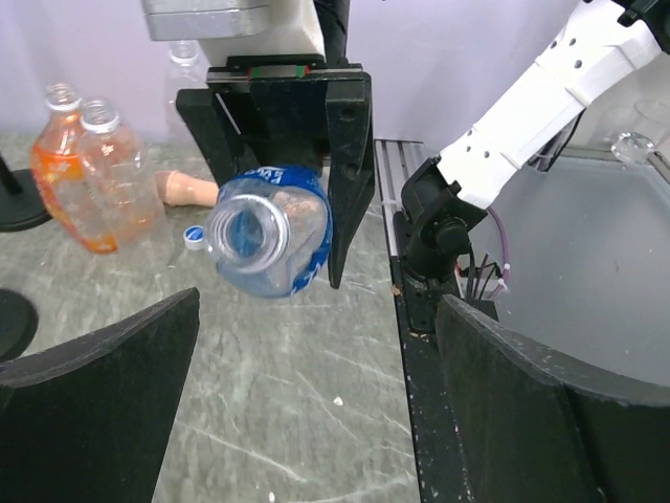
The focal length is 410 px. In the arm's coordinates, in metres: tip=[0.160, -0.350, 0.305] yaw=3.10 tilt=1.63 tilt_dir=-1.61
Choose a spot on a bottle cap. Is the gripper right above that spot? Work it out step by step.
Bottle cap: at (194, 235)
Where the gripper would land: (304, 497)
Offset right in the image ≈ -0.163 m
Offset up in the image ≈ 0.291 m
Image right, in the arm's axes = (cos(yaw), sin(yaw)) = (cos(3.10), sin(3.10)) = (-0.999, 0.042)
Image up, in the arm's axes = (-sin(yaw), cos(yaw)) = (-0.042, -0.999)
Move = offset right · image right + offset up · image up = -0.163 · (-0.999, 0.042) + 0.291 · (-0.042, -0.999) = (0.151, -0.298) m
Target = tip + move = (0.160, -0.350) + (0.151, -0.298) = (0.311, -0.648) m
Length of the move = √(0.151² + (-0.298)²) = 0.334 m
Lined up (within 0.02 m)? 0.334 ≥ 0.02, so no
